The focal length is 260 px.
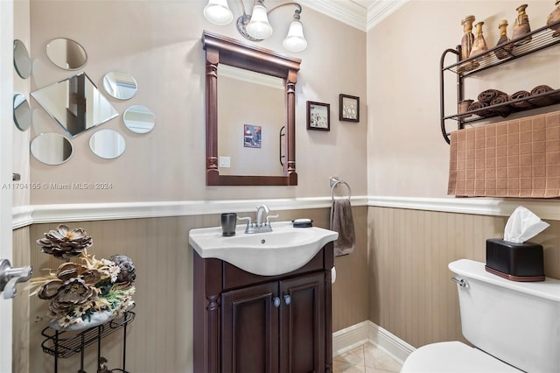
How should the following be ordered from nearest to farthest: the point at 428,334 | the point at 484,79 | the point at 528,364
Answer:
the point at 528,364 → the point at 484,79 → the point at 428,334

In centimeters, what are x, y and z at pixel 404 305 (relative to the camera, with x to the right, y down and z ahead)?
(85, 81, 181)

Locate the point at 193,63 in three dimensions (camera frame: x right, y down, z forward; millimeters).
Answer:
(-481, -685, 1477)

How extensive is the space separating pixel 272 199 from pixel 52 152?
3.67 feet

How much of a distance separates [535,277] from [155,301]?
1742mm

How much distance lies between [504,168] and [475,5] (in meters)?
0.92

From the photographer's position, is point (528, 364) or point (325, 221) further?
point (325, 221)

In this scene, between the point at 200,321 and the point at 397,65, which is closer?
the point at 200,321

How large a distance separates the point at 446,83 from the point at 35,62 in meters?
2.07

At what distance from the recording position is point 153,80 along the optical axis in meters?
1.37

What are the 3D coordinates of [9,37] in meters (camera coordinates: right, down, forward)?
(-0.69, -0.38, 0.68)

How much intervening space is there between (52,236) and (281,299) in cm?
99

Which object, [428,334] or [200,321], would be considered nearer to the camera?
[200,321]

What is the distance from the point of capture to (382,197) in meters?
1.96

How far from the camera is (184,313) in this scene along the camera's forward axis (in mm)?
1430

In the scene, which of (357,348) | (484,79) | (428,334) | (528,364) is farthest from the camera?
(357,348)

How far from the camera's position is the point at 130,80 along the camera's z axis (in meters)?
1.32

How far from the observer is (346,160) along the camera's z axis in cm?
199

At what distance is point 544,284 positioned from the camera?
1.09m

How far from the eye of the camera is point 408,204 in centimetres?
177

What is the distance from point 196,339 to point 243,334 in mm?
354

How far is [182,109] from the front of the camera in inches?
56.8

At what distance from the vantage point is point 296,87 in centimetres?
180
